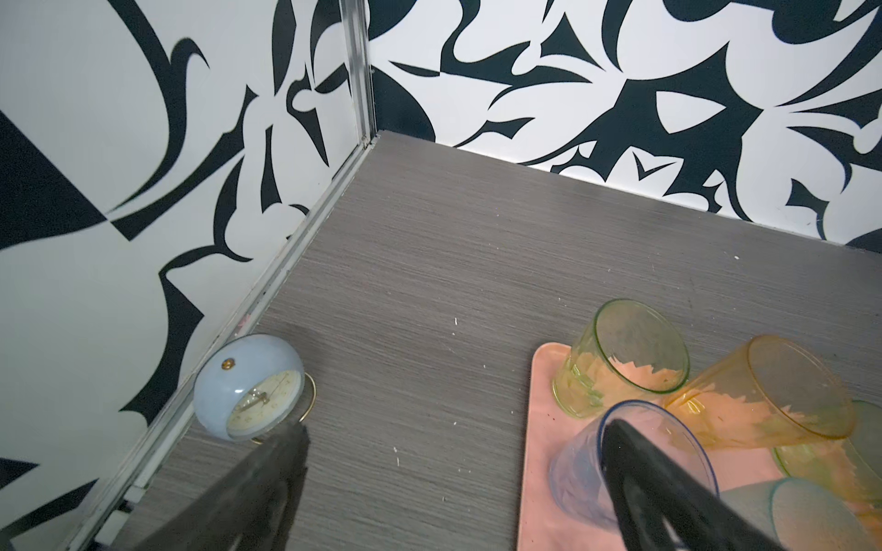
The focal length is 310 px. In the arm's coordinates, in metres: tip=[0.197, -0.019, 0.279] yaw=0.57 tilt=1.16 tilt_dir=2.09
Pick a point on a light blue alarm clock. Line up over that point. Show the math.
Light blue alarm clock: at (248, 386)
Where the gripper would land: (416, 508)
Offset right in the picture ~ -0.154 m
Offset up in the picture ~ 0.075 m
Picture right, in the arm's axes = (cos(yaw), sin(yaw)) = (cos(0.57), sin(0.57)) = (0.842, 0.540)
Picture up, in the arm's axes = (-sin(yaw), cos(yaw)) = (-0.540, 0.842)
Move = offset right * picture right + offset up * picture up = -0.154 * (0.842, 0.540) + 0.075 * (-0.540, 0.842) = (-0.170, -0.020) m
Goal = tip + move = (0.197, -0.019) + (-0.170, -0.020) = (0.027, -0.039) m
Distance to move = sqrt((-0.170)**2 + (-0.020)**2) = 0.171 m
Already lined up (within 0.02 m)? 0.171 >= 0.02, so no
